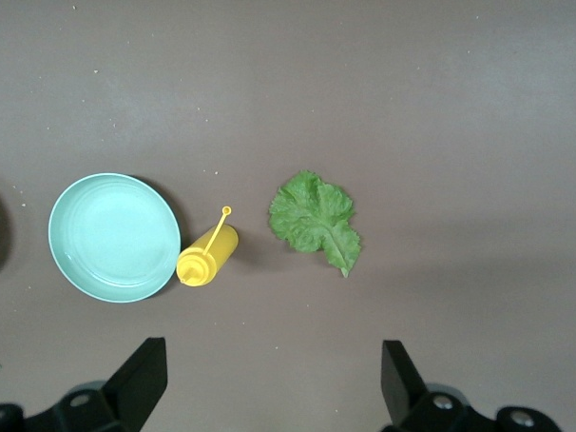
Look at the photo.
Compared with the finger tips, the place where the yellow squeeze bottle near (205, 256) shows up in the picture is higher.
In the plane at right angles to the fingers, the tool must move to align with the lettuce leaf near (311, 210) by 3 centimetres right and 2 centimetres up.
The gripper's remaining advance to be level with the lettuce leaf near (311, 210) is 38 centimetres.
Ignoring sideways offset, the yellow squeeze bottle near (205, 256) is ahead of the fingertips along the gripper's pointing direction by 25 centimetres.
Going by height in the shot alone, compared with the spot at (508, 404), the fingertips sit higher.
